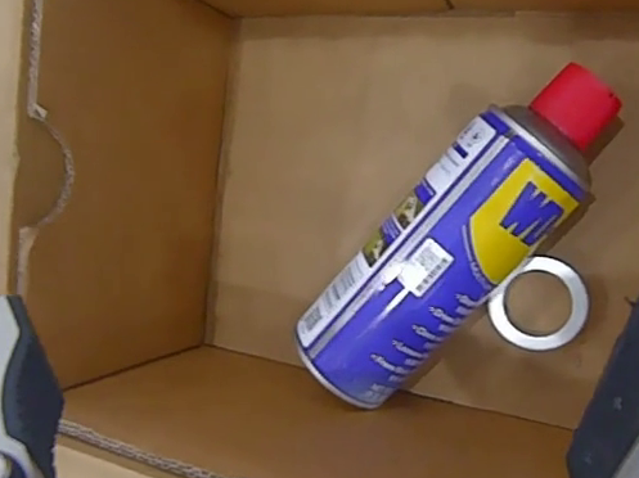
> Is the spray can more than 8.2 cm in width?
No.
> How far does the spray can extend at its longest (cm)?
Approximately 19.6 cm.
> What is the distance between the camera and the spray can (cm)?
Approximately 27.2 cm.
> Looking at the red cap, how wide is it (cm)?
Approximately 3.3 cm.
